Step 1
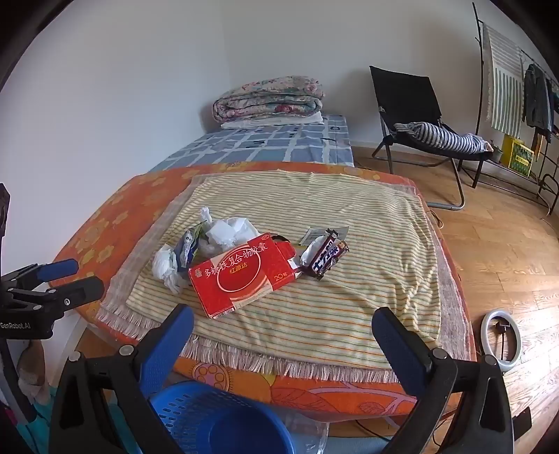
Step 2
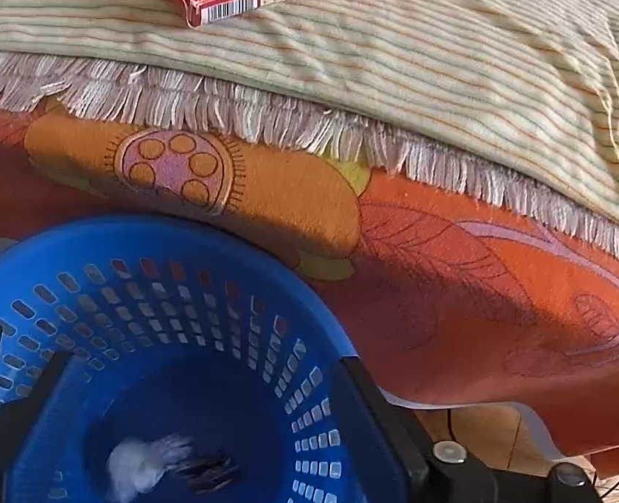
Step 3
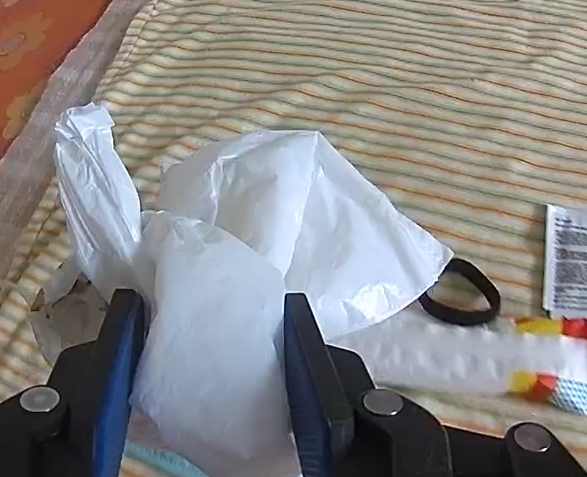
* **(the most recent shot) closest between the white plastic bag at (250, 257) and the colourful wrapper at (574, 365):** the white plastic bag
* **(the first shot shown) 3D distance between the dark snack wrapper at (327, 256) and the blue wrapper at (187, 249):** 22 centimeters
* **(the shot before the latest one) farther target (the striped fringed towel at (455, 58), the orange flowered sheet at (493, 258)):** the striped fringed towel
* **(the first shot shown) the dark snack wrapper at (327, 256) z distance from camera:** 32 centimeters
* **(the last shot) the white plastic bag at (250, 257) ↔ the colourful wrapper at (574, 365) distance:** 17 centimeters
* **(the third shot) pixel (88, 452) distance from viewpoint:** 7 centimeters
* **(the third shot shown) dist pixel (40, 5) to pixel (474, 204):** 52 centimeters
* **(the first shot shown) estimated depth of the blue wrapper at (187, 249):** 33 centimeters
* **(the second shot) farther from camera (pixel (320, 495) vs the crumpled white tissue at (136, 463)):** the crumpled white tissue at (136, 463)
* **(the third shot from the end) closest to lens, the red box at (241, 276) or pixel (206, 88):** the red box at (241, 276)
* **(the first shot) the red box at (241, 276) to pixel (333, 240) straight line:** 15 centimeters
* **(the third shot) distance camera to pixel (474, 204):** 26 centimeters
